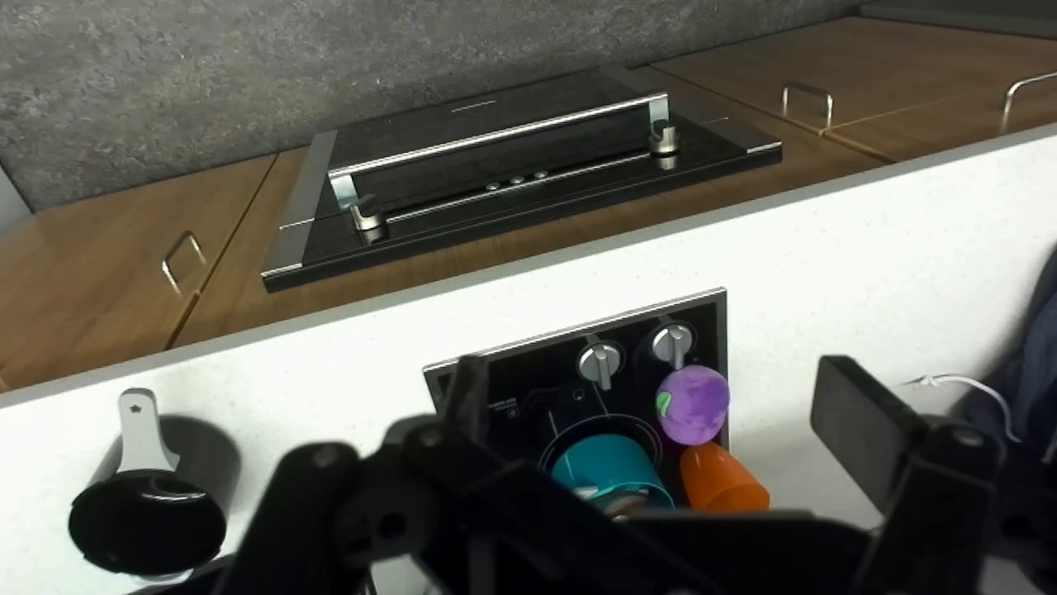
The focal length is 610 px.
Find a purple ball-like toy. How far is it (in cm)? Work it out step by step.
Pixel: (695, 389)
Edge pixels: (656, 393), (725, 416)
Apparent span = √((725 − 656)² + (416 − 393)²) = 73 px
Actual span ≈ 6.7 cm
Depth = focal length × actual span / apparent span = 610 × 6.7 / 73 = 56.0 cm
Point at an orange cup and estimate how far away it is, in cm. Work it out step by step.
Pixel: (724, 490)
Edge pixels: (682, 479), (752, 475)
Apparent span = √((752 − 682)² + (479 − 475)²) = 70 px
Actual span ≈ 7.3 cm
Depth = focal length × actual span / apparent span = 610 × 7.3 / 70 = 63.6 cm
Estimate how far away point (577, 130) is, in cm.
81.6
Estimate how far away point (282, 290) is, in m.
0.656
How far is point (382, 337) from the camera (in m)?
0.545
